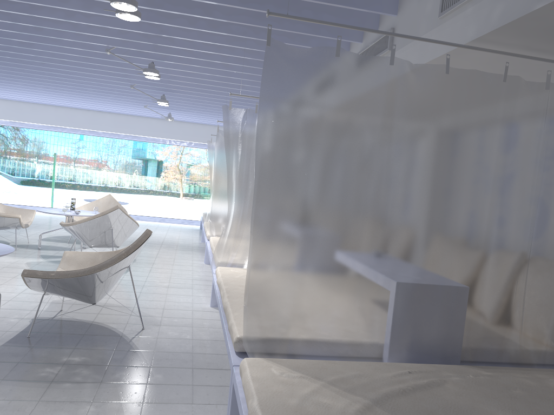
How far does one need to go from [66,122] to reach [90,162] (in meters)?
1.97

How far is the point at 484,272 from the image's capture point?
2.52 metres

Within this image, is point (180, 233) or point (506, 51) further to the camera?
point (180, 233)

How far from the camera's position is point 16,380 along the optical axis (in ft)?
8.40

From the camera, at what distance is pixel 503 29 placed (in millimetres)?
2201

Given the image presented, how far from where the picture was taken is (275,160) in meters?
2.25

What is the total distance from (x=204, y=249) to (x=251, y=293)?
5.71 m

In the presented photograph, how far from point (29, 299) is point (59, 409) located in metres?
2.07

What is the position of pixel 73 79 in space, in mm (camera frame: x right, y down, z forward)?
(-3090, -1941, 7278)

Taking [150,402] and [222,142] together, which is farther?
[222,142]

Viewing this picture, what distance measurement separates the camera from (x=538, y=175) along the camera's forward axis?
2.52m

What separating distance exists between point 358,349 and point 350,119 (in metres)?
1.15

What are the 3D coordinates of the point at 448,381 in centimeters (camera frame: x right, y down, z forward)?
(75, 75, 208)

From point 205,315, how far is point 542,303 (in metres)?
2.60

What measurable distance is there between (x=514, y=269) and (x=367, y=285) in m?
0.80

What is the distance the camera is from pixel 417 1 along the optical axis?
10.0 feet

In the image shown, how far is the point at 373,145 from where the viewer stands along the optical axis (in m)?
2.35

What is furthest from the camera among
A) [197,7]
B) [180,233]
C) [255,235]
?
[180,233]

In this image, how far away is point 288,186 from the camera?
228 cm

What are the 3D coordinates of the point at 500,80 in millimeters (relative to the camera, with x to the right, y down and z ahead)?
(1132, -646, 2433)

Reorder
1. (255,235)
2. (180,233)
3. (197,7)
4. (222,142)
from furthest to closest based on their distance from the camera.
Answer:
(180,233)
(222,142)
(197,7)
(255,235)

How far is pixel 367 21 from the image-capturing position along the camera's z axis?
12.1 feet

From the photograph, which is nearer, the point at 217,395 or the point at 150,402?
the point at 150,402
